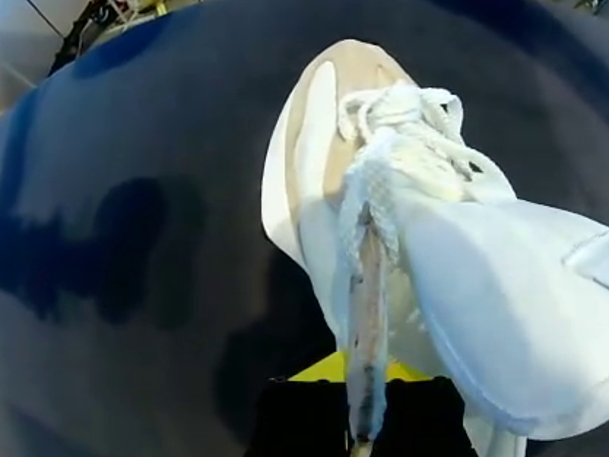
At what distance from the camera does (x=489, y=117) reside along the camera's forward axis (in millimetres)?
205

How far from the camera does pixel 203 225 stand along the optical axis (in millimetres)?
226

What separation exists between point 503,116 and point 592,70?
0.559ft

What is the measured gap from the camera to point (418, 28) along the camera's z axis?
0.23m

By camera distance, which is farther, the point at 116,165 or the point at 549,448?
the point at 116,165

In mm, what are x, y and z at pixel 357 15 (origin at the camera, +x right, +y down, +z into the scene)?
(40, -205, 242)

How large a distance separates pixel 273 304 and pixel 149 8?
2.11m

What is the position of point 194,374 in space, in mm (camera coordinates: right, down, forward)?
(-88, 109, 208)

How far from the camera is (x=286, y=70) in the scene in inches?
9.44

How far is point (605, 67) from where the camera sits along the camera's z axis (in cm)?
19.0

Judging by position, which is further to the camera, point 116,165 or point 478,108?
point 116,165

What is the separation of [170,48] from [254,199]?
8.32 inches

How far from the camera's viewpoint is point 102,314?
0.23m

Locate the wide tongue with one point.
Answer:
(541, 302)

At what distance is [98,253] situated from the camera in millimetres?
242

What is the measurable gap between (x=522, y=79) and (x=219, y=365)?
351 millimetres

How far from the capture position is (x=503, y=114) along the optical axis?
0.20 m
